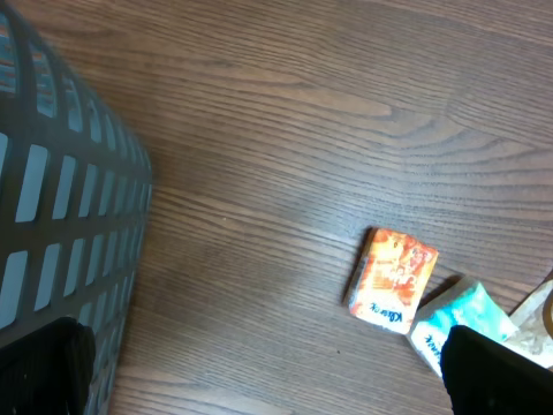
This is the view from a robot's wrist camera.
1. Of the two, point x=464, y=77 and point x=13, y=153, which is closest to the camera?
point x=13, y=153
2. Tell me the distance from the viewpoint to point x=474, y=123. Use inches.
about 13 inches
3. Depth estimate for point x=150, y=231, please. Use inches.
about 13 inches
4. If I'm looking through this camera, how far away is point x=281, y=176 in inches?
about 13 inches
5. Along the viewing direction, how far away is point x=237, y=148 in inches?
about 13 inches
6. Guess how far point x=274, y=363 is from the lens. Use inches.
about 13 inches
